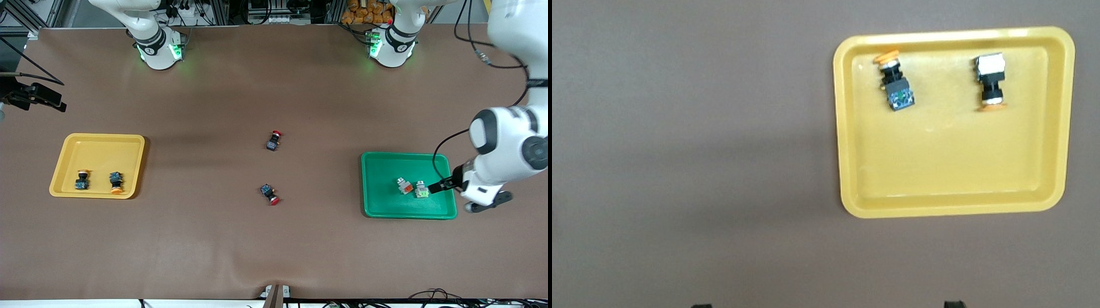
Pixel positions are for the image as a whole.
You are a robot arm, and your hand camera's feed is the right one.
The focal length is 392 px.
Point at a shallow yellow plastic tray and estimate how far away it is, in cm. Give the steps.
Pixel: (953, 201)
Opposite edges: (836, 128), (1070, 117)
Span in pixels = √((1070 − 836)² + (128 − 117)²) = 234 px
Actual span ≈ 33.6 cm
Depth = focal length × actual span ÷ span in pixels = 392 × 33.6 ÷ 234 = 56.3 cm
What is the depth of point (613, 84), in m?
0.577
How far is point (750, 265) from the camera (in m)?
0.642
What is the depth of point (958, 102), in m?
0.576
